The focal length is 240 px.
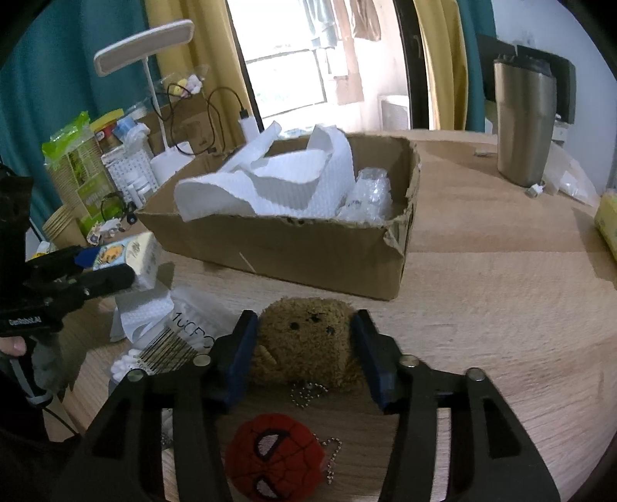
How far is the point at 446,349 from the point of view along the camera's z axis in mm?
114

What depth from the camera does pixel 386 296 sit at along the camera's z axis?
14.4 centimetres

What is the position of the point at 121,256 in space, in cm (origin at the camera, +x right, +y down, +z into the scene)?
(-14.6, 0.3, 14.8)

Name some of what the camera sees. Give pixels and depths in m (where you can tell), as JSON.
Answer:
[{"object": "brown plush toy", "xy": [304, 339], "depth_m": 0.105}, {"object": "box", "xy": [293, 251], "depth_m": 0.142}, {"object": "steel tumbler", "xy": [524, 124]}, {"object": "red spider-mask plush", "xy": [273, 455], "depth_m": 0.074}]

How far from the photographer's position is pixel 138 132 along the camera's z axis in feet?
1.14

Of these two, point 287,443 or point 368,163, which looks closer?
point 287,443

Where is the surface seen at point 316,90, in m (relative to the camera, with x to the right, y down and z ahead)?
(0.108, -1.609, 1.964)

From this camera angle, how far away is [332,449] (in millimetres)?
90

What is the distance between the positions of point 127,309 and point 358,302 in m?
0.19

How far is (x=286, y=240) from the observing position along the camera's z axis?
0.14m

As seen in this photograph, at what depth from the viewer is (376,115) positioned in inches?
85.80

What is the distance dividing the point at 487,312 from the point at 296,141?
0.736 feet

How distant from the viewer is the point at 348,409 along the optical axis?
0.11 m

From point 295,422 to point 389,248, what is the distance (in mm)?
95

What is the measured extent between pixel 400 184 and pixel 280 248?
0.13m

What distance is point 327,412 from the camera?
10.7 cm

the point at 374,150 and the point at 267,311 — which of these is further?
the point at 374,150

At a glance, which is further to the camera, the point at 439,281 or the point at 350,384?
the point at 439,281
